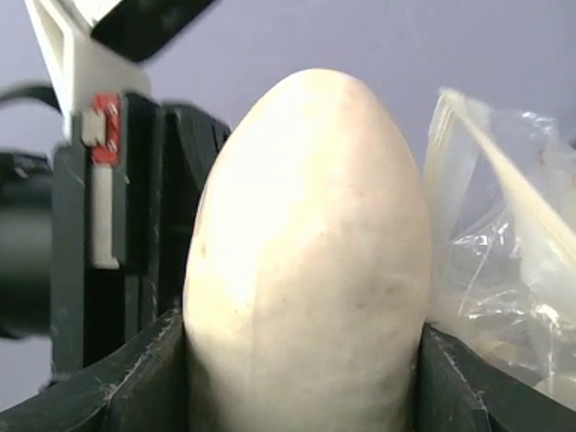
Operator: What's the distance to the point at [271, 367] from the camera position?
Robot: 11.3cm
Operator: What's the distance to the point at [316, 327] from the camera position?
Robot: 11.2cm
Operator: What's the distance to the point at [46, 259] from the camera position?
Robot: 17.7cm
